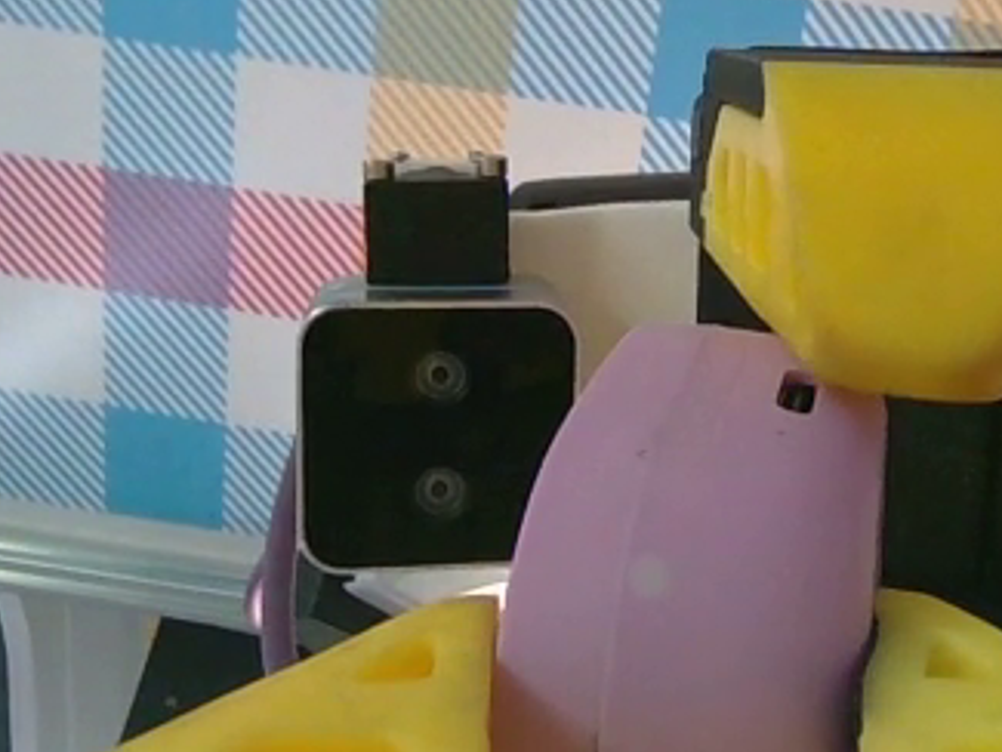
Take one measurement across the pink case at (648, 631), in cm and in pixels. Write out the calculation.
Real size ≈ 2.4 cm
Endpoints: (503, 620), (863, 649)
Size in pixels = √((863 - 503)² + (649 - 620)²) = 361 px
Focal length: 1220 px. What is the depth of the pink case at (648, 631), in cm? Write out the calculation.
Distance from the camera = focal length · real size / size in pixels = 1220 · 2.4 / 361 = 8.1 cm
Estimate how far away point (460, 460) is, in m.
0.181
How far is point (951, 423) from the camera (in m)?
0.174
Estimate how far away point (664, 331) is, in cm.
10.6
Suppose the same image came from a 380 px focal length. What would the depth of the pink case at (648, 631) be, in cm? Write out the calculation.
Distance from the camera = focal length · real size / size in pixels = 380 · 2.4 / 361 = 2.5 cm
